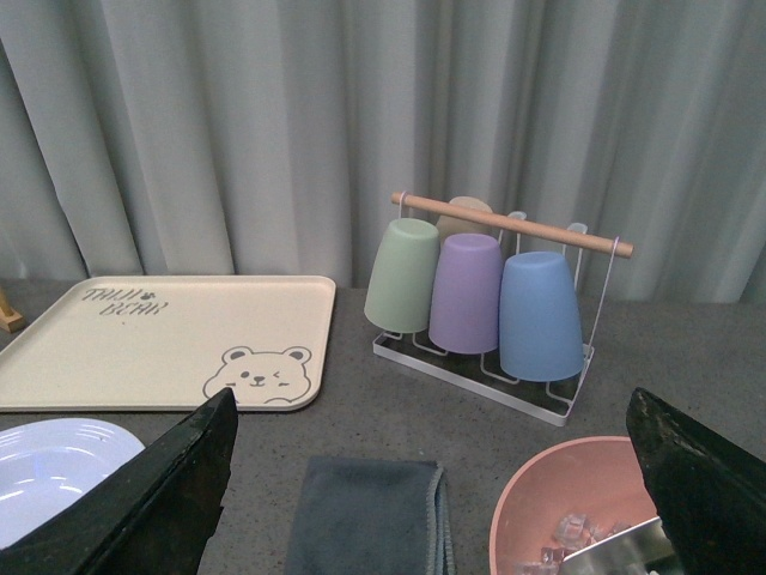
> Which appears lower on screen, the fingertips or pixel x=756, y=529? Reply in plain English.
Pixel x=756, y=529 is lower in the picture.
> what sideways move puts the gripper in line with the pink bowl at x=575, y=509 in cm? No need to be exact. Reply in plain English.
Lining my fingers up with the pink bowl takes a sideways move of 13 centimetres to the right.
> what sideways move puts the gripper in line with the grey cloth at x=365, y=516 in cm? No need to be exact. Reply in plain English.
Lining my fingers up with the grey cloth takes a sideways move of 2 centimetres to the left.
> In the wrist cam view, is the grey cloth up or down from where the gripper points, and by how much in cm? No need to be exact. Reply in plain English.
In the wrist camera image, the vertical offset of the grey cloth from the gripper's pointing line is 27 centimetres down.
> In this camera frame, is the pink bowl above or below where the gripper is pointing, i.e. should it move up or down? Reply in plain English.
Judging by the wrist camera, the tool tip reaches alignment with the pink bowl by moving down.
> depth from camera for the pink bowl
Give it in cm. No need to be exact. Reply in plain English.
Seen from the camera, the pink bowl lies at a depth of 34 centimetres.
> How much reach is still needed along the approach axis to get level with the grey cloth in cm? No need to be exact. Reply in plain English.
For the fingertips to be even with the grey cloth, the arm must advance 16 centimetres.
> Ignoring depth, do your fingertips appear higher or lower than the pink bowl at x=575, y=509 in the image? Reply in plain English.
The fingertips are higher in the image.
